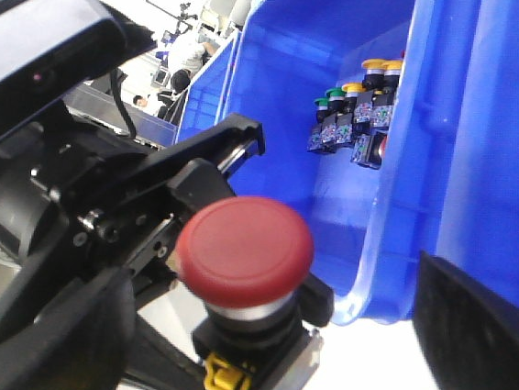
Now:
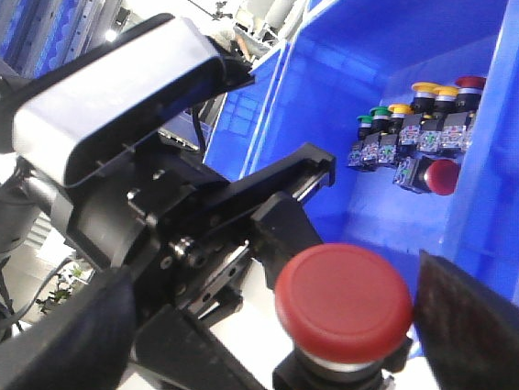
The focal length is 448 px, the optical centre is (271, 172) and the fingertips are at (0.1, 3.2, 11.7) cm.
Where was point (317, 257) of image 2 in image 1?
[219, 211]
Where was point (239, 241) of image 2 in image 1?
[164, 215]
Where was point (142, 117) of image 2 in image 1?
[33, 86]
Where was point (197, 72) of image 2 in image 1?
[87, 35]
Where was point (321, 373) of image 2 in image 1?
[231, 327]
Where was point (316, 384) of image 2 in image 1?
[230, 340]
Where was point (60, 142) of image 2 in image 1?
out of view
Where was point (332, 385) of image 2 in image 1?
[242, 337]
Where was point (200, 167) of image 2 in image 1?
[118, 143]
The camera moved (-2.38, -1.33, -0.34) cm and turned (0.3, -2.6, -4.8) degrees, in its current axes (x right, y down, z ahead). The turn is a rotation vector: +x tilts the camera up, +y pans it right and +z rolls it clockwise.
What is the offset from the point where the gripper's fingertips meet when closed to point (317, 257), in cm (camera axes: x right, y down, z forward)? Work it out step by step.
Match in image 1: (219, 211)
Lens distortion: small
Corrected for the turn = (219, 211) rotated by (-0.3, 2.6, 4.8) degrees = (236, 210)
Shift in x = 236 − 317 = -81 px
Pixels from centre = 236 − 271 = -35 px
Depth = (focal length × move right − pixels from centre × move ahead) ÷ shift = (448 × (-2.38) − (-35) × (-0.34)) ÷ (-81) = (-1066.24 − 11.9) ÷ (-81) = -1078.14 ÷ (-81) = 13.3 cm
Right of the camera = (x − centre x) × depth ÷ focal length = (317 − 271) × 13.3 ÷ 448 = 1.4 cm
Down from the camera = (y − centre y) × depth ÷ focal length = (257 − 172) × 13.3 ÷ 448 = 2.5 cm
Offset = (right, down, depth) − fingertips = (1.4, 2.5, 13.3) − (0.1, 3.2, 11.7) = (1.3, -0.7, 1.6) cm
Would the fingertips close on that exact spot? no
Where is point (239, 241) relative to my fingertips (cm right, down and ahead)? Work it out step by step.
Match in image 1: (164, 215)
Lens distortion: small
Corrected for the turn = (164, 215) rotated by (-0.3, 2.6, 4.8) degrees = (182, 209)
Shift in x = 182 − 239 = -57 px
Pixels from centre = 182 − 271 = -89 px
Depth = (focal length × move right − pixels from centre × move ahead) ÷ shift = (448 × (-2.38) − (-89) × (-0.34)) ÷ (-57) = (-1066.24 − 30.26) ÷ (-57) = -1096.5 ÷ (-57) = 19.2 cm
Right of the camera = (x − centre x) × depth ÷ focal length = (239 − 271) × 19.2 ÷ 448 = -1.4 cm
Down from the camera = (y − centre y) × depth ÷ focal length = (241 − 172) × 19.2 ÷ 448 = 3.0 cm
Offset = (right, down, depth) − fingertips = (-1.4, 3.0, 19.2) − (0.1, 3.2, 11.7) = (-1.5, -0.2, 7.5) cm
Would the fingertips close on that exact spot? no
